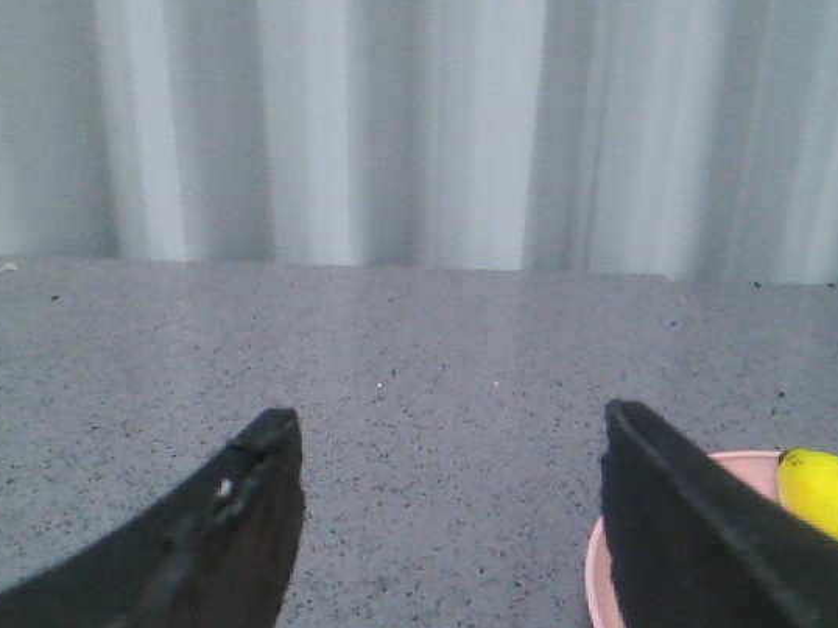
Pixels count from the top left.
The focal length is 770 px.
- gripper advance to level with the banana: 7.2 inches
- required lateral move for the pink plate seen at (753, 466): right
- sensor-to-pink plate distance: 14.9 inches
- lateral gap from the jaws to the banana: right by 6.4 inches
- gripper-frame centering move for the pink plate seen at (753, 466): right by 5.9 inches, down by 5.8 inches
